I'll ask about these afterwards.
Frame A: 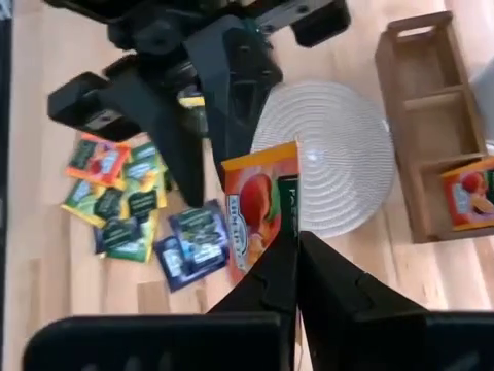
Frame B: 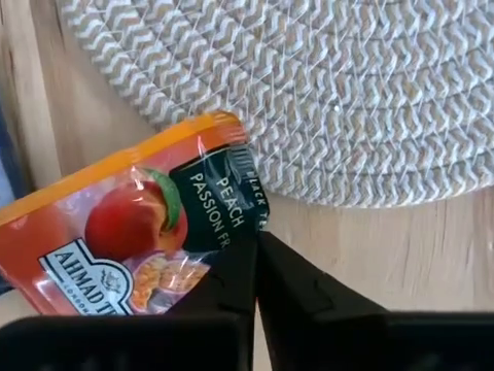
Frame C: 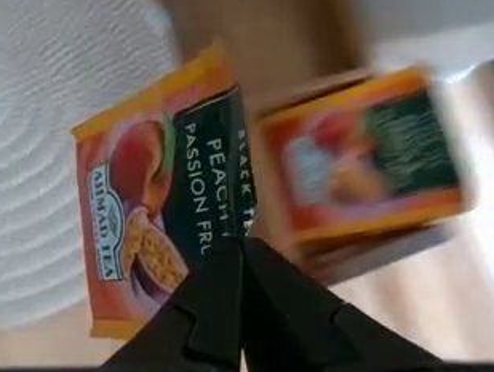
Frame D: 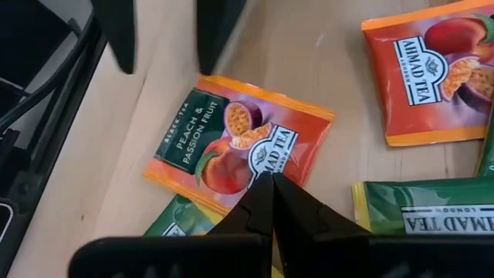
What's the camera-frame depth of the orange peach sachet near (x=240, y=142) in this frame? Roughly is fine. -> 112 mm
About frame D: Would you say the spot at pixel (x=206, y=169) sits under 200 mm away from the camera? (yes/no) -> yes
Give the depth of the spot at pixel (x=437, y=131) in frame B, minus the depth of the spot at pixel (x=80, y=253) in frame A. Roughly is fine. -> -338 mm
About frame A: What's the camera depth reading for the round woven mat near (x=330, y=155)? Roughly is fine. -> 396 mm
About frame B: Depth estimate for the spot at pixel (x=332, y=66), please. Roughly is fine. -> 94 mm
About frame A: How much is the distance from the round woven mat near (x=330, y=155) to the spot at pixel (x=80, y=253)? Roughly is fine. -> 338 mm
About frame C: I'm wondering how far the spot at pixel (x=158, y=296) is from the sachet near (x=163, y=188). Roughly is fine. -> 27 mm
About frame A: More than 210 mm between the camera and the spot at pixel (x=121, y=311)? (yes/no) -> yes
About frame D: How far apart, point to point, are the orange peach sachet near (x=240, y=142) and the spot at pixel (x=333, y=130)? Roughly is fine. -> 41 mm
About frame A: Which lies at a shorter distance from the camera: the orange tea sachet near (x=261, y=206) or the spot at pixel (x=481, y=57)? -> the orange tea sachet near (x=261, y=206)
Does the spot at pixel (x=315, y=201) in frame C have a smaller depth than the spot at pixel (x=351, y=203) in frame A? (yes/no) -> yes
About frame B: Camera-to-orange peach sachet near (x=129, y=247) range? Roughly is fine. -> 92 mm
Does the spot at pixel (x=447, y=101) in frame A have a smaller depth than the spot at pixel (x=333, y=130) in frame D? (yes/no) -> no
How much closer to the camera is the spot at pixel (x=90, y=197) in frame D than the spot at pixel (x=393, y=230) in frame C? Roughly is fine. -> 103 mm
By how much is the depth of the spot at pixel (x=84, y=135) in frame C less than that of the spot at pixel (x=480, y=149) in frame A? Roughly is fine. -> 172 mm
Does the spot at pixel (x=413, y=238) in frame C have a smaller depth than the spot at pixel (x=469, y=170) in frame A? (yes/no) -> yes
